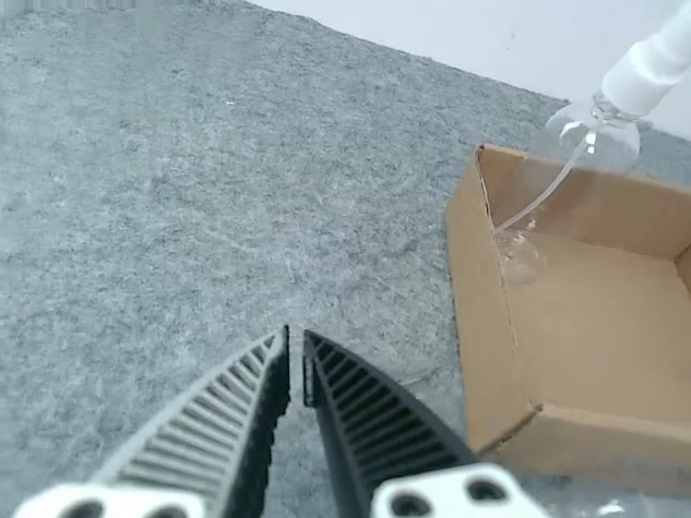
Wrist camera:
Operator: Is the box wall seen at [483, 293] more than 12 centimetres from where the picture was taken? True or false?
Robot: True
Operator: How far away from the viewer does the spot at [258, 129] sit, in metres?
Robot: Somewhere near 0.354 metres.
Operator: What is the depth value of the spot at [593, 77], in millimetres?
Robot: Looks like 481 millimetres.
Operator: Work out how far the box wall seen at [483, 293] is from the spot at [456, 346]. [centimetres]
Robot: approx 3.9 centimetres
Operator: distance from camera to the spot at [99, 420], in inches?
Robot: The spot at [99, 420] sits about 8.3 inches away.
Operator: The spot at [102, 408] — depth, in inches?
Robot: Roughly 8.4 inches.
